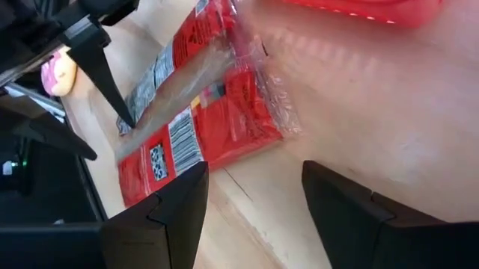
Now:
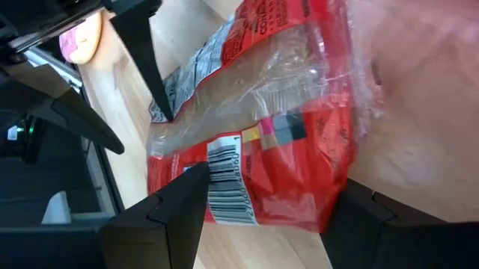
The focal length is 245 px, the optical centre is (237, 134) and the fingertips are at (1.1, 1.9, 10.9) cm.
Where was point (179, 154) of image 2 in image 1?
[145, 143]
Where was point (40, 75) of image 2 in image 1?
[19, 102]
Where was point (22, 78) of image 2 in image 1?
[3, 104]
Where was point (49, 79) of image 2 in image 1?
[26, 105]
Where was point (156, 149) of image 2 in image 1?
[125, 151]
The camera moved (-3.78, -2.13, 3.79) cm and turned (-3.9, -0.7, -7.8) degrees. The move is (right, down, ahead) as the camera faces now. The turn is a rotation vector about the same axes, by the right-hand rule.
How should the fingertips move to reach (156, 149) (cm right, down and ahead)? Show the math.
In image 1: (125, 151)
Lens distortion: small
Without the rotation = (125, 151) rotated by (3.9, 0.7, 7.8) degrees = (128, 119)
Shift in y = 119 - 149 = -30 px
Pixels from centre = 119 - 134 = -15 px
Depth = (focal length · move down - pixels from centre · move ahead) / shift = (245 · (-2.13) - (-15) · 3.79) / (-30) = (-521.85 - (-56.85)) / (-30) = -465 / (-30) = 15.5 cm
Right of the camera = (x - centre x) · depth / focal length = (156 - 237) · 15.5 / 245 = -5.1 cm
Down from the camera = (y - centre y) · depth / focal length = (149 - 134) · 15.5 / 245 = 0.9 cm
From the fingertips = (right, down, depth) - fingertips = (-5.1, 0.9, 15.5) - (1.1, 1.9, 10.9) = (-6.2, -1.0, 4.6) cm
Would the fingertips close on that exact spot? no
